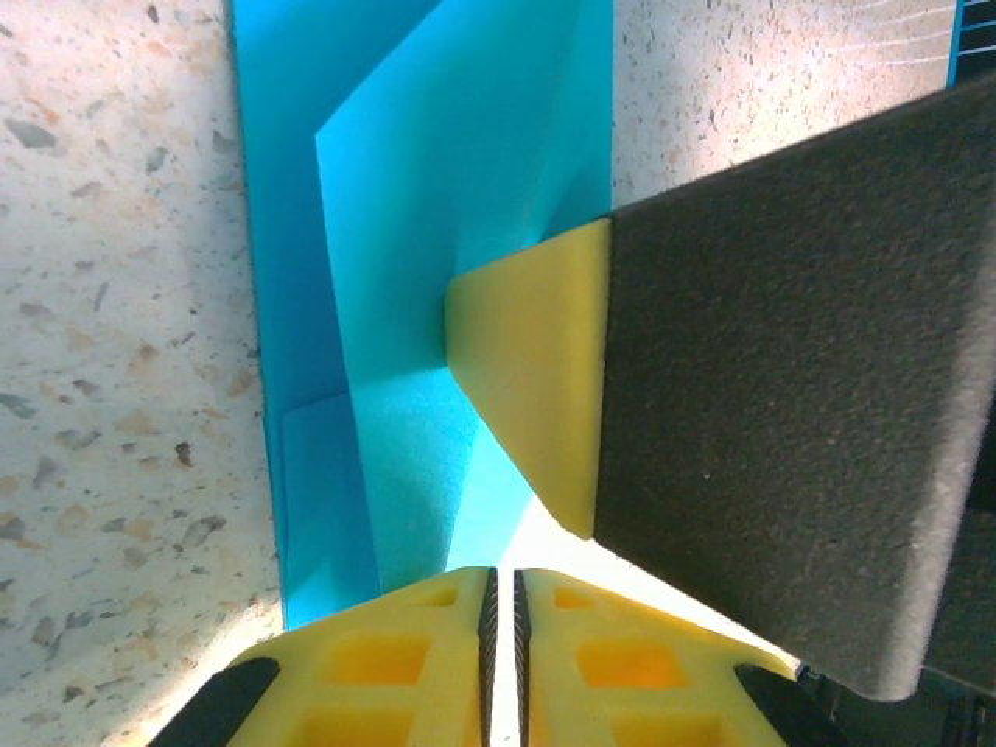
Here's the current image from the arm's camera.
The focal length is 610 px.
Up/down to aim the jaws at the part-folded teal-blue paper sheet located at 427,139 (camera frame):
up
depth of the part-folded teal-blue paper sheet located at 427,139 (cm):
11
